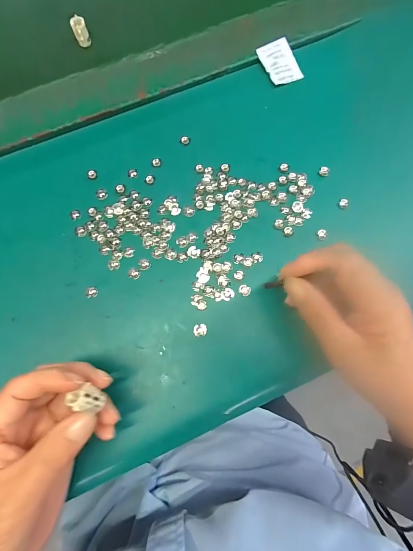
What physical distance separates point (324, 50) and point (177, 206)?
0.233 m

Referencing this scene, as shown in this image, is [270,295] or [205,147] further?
[205,147]

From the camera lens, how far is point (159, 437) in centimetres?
23.9

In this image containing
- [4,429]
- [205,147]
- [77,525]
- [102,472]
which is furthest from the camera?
[77,525]

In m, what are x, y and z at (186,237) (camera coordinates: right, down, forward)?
(-0.019, -0.035, 0.275)

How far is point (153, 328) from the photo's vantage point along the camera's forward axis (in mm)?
257

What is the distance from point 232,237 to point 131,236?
93mm

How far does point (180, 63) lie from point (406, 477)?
400 millimetres

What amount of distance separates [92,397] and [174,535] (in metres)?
0.137

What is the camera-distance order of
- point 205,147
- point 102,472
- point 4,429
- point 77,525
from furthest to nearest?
point 77,525 > point 205,147 > point 102,472 > point 4,429

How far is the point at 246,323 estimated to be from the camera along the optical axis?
0.258 metres

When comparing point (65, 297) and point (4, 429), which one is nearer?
point (4, 429)

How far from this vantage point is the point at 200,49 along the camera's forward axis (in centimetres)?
31.2

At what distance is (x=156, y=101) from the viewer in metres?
0.303

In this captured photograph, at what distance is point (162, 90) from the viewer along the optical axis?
0.994 ft

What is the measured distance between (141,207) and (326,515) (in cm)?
29.0

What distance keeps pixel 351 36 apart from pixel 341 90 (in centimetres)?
5.9

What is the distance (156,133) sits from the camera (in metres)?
0.297

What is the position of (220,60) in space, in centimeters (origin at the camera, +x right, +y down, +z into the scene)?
(1.5, -22.3, 31.2)

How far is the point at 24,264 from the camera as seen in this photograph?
26.9cm

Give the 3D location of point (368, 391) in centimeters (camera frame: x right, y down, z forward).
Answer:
(10.4, 7.4, 19.3)

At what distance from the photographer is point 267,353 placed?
0.254 metres

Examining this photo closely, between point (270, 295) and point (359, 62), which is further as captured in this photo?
point (359, 62)
